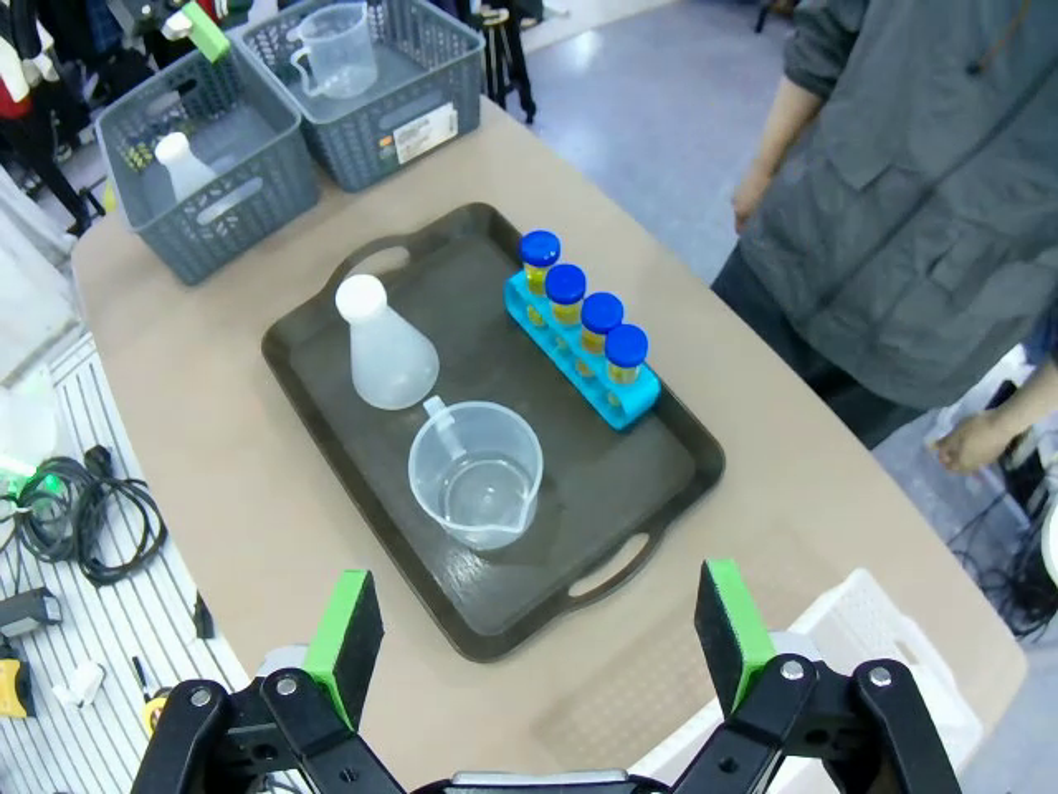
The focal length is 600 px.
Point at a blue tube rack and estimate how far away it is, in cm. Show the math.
Position in the image: (619, 404)
Edge pixels: (510, 277), (644, 411)
Apparent size = √((644 − 510)² + (411 − 277)²) = 190 px
Physical size ≈ 17.3 cm
Distance = focal length × physical size ÷ apparent size = 600 × 17.3 ÷ 190 = 54.6 cm
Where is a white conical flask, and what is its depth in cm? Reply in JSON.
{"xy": [390, 354], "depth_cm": 49.7}
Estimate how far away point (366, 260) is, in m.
0.631
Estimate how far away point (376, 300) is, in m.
0.444
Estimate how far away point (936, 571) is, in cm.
48.8
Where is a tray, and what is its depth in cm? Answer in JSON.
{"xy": [615, 487], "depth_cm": 53.0}
